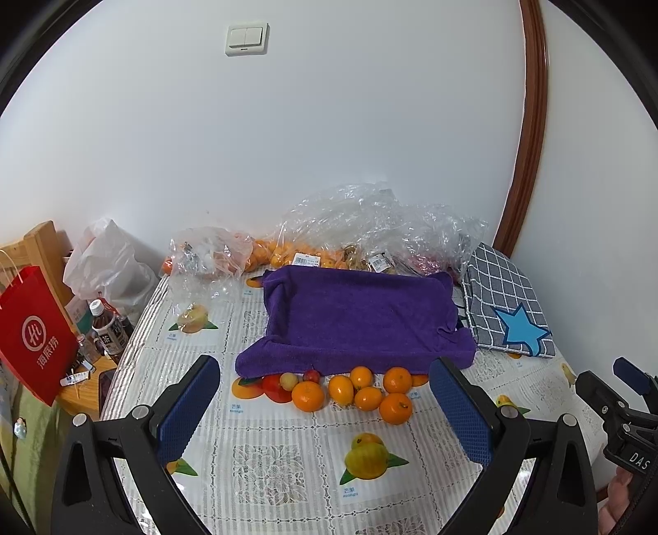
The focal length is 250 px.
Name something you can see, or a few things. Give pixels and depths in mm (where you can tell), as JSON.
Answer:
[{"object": "white bag", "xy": [107, 263]}, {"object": "blue star", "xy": [524, 330], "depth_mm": 415}, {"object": "red paper bag", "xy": [35, 329]}, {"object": "purple-towel-lined tray", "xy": [358, 317], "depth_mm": 443}, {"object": "small pale fruit", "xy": [289, 380], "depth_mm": 310}]

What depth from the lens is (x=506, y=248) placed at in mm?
679

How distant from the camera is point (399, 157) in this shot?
1.773 ft

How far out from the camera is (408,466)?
0.23 m

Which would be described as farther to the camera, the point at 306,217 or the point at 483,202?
the point at 483,202

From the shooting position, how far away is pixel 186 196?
1.694 feet

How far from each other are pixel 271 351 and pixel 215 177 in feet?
1.38

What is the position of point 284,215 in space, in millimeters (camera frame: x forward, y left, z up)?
(548, 91, 156)

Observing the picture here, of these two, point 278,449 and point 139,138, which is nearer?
point 278,449

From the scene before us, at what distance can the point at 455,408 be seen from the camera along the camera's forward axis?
8.1 centimetres

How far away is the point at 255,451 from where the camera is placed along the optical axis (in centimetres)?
24.1

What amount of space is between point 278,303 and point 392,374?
210mm

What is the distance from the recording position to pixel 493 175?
58.2cm

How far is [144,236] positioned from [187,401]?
668mm

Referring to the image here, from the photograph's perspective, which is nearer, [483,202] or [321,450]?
[321,450]

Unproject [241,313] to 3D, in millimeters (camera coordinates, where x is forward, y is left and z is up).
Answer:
(423, 146, -49)

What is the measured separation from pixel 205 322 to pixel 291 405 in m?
0.21

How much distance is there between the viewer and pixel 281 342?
34.8cm
